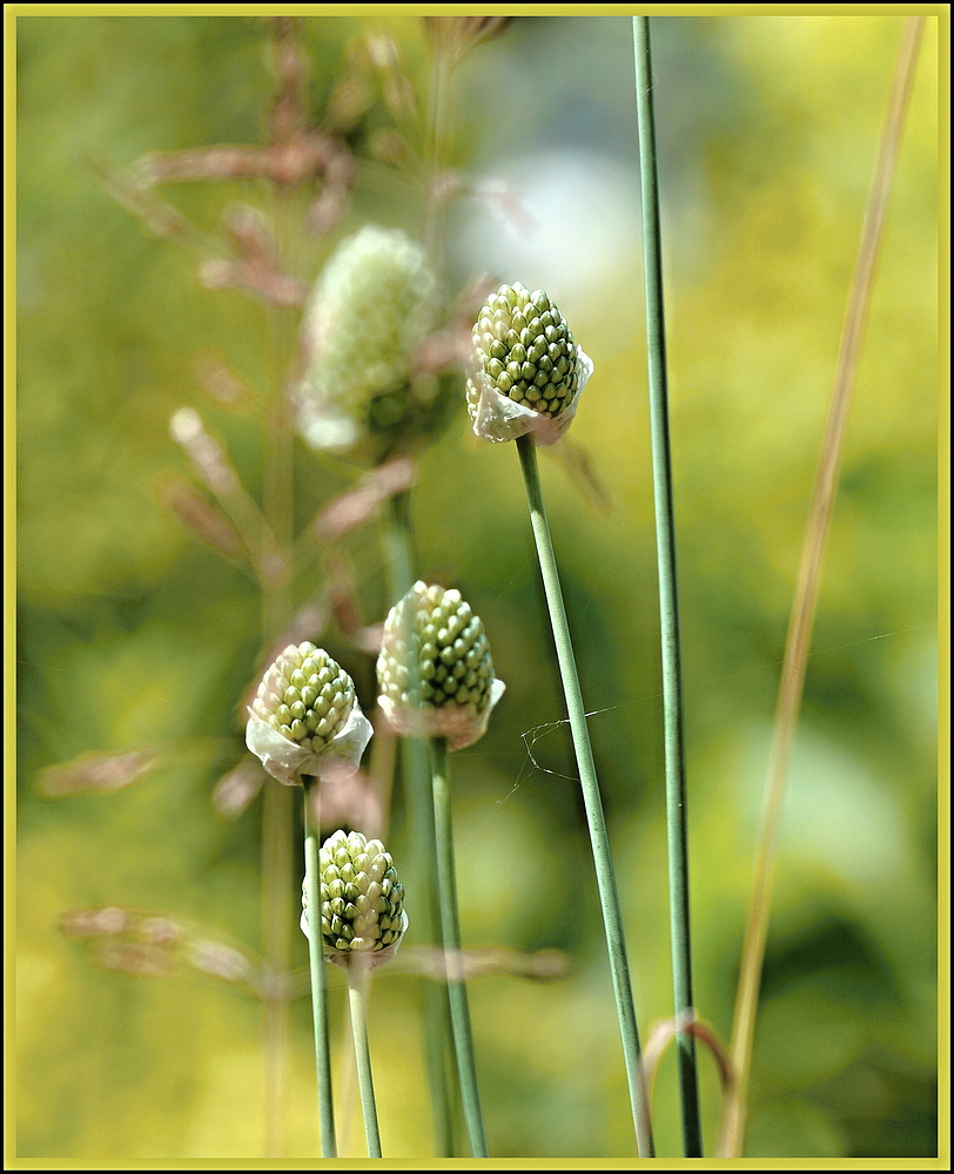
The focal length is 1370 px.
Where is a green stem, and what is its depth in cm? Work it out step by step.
Position in the image: (666, 600)
Edge pixels: (642, 17), (691, 1151)
Apparent span = √((691 − 642)² + (1151 − 17)²) = 1135 px
True span ≈ 15.3 cm
Depth = focal length × true span / apparent span = 1370 × 15.3 / 1135 = 18.5 cm
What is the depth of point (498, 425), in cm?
17.6
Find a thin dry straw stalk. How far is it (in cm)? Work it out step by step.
Position in the image: (808, 591)
Edge pixels: (718, 1149), (907, 24)
Apparent span = √((907 − 718)² + (1149 − 24)²) = 1141 px
True span ≈ 22.3 cm
Depth = focal length × true span / apparent span = 1370 × 22.3 / 1141 = 26.8 cm
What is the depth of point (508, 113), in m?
0.312
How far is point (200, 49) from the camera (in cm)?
33.4
